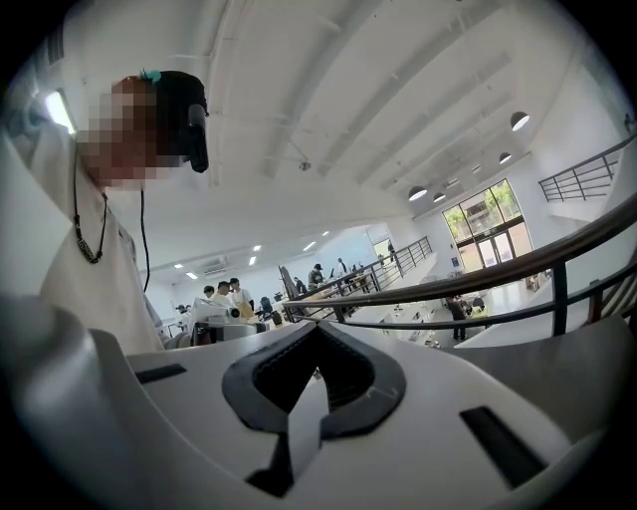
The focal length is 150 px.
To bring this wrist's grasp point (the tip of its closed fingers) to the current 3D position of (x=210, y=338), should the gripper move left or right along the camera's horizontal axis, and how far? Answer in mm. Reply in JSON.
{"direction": "left", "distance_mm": 171}

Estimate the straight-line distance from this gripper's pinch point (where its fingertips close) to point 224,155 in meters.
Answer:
3.085

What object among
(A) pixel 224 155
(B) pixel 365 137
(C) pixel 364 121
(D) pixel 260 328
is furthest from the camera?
(B) pixel 365 137

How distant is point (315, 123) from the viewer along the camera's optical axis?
7.456ft

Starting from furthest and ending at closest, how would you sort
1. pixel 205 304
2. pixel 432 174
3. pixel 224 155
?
pixel 432 174 > pixel 224 155 > pixel 205 304

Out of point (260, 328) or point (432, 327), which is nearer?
point (260, 328)

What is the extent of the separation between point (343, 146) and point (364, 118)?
785mm

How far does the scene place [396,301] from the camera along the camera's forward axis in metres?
0.779

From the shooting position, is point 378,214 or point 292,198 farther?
point 378,214

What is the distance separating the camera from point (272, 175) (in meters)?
2.991

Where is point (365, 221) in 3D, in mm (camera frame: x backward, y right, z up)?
(-4550, 1493, 925)

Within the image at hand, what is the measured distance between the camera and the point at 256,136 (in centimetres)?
207.8

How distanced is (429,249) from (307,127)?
6.826 meters

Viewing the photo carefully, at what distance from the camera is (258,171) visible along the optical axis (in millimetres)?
2855

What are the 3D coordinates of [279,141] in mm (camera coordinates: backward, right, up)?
(-2363, -711, 2000)

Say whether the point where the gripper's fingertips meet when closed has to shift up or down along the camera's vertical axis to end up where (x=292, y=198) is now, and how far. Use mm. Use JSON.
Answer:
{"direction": "up", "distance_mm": 1269}

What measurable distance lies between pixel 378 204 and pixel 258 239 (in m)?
4.170

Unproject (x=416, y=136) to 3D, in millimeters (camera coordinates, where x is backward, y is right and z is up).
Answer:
(-2902, 2524, 2929)

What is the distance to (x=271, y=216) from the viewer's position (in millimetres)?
3015

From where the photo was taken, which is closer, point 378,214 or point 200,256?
point 200,256

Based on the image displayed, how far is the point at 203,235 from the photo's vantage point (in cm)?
224.1

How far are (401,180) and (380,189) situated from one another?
832 mm

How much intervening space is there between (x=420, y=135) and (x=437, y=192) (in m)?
3.045

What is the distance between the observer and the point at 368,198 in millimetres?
4740

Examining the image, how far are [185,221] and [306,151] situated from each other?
108.20 inches

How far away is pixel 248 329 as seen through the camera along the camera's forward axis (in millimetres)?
179

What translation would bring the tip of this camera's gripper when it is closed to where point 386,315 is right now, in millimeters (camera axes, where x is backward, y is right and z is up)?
(-3101, 1619, -1455)
